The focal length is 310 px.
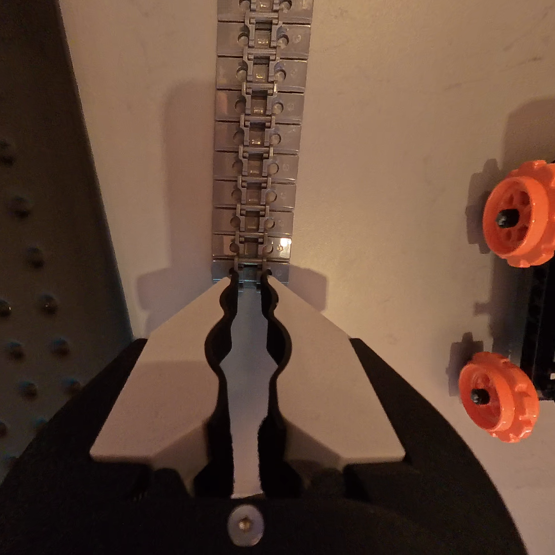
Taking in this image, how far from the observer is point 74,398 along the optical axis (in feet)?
0.224

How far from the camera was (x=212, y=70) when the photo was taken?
0.472 feet

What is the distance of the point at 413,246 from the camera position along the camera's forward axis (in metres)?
0.160

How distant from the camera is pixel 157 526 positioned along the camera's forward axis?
1.72 inches

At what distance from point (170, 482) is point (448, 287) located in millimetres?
155

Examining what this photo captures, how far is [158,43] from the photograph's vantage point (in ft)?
0.463

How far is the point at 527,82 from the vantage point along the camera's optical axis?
15.1cm

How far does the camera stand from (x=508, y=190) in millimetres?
143

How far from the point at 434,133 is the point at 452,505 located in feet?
0.479

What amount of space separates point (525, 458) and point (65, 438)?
23.2 cm

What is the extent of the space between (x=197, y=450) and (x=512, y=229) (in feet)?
0.482

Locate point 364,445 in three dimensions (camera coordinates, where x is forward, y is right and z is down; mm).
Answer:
(64, 18, 35)

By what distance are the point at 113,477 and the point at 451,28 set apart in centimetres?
19.3

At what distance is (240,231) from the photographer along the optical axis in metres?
0.152

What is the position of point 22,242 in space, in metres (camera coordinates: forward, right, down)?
(0.132, -0.114, -0.015)

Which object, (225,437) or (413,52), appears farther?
(225,437)

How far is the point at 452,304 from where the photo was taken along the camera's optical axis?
0.166 metres

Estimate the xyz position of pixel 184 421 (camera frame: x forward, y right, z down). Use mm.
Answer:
(65, -21, 32)

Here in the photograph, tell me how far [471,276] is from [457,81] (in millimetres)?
85
